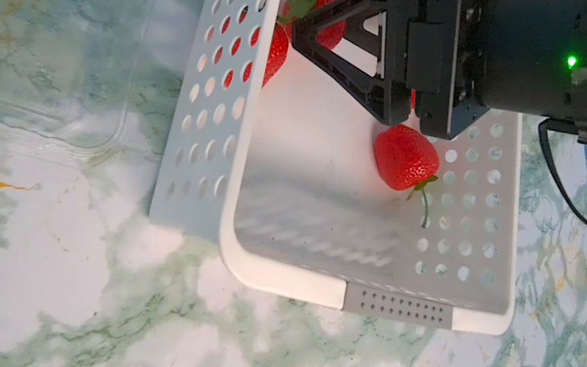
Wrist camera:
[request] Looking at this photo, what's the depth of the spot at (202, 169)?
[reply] 18.8cm.
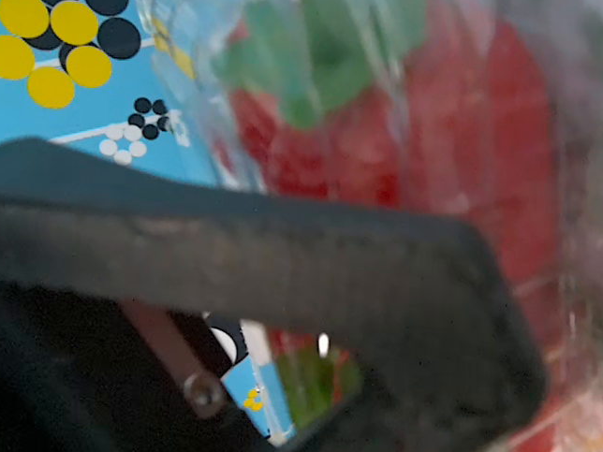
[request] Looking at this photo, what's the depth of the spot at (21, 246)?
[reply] 7.5cm.
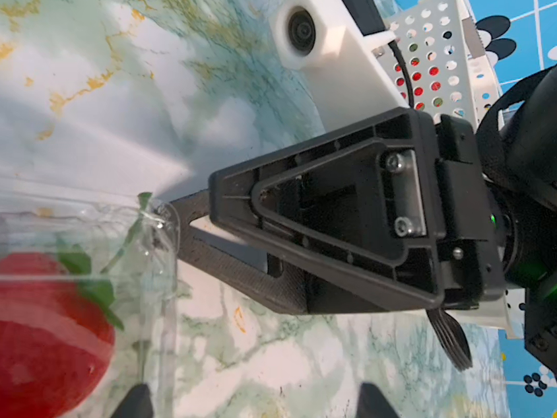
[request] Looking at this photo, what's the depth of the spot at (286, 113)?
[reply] 27.9cm.
